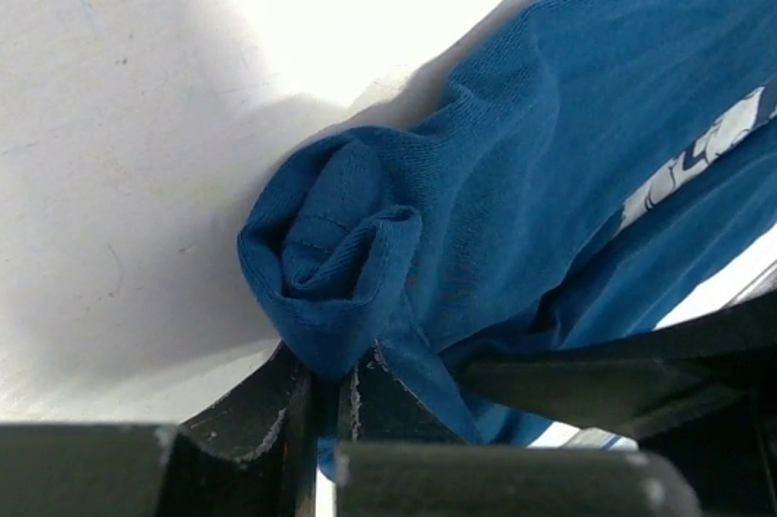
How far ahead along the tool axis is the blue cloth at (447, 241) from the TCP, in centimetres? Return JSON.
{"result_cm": 1.8}
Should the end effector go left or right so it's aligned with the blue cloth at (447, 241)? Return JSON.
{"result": "right"}
